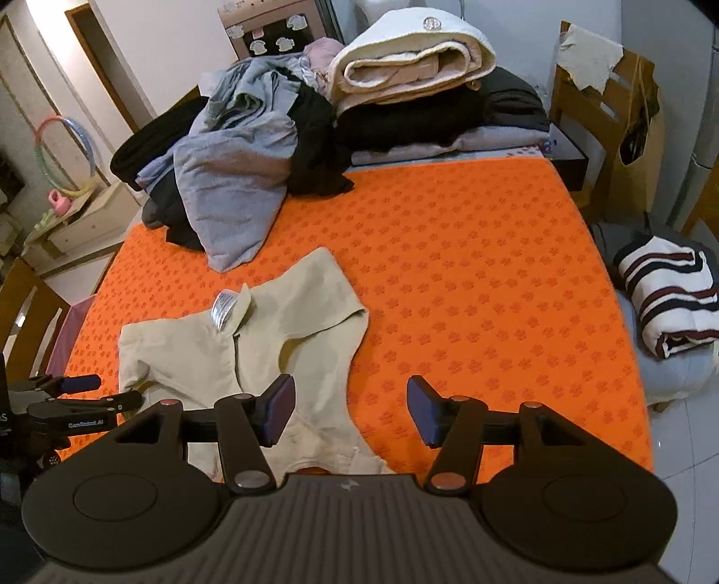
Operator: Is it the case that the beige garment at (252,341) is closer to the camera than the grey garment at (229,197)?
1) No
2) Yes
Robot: 2)
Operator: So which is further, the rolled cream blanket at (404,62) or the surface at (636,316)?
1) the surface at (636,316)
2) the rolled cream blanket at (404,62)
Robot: 1)
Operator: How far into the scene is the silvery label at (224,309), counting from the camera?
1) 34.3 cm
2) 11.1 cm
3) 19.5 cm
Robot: 1)
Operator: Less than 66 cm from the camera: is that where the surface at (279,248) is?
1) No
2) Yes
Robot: 2)
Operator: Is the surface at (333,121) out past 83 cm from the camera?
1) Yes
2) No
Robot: 2)
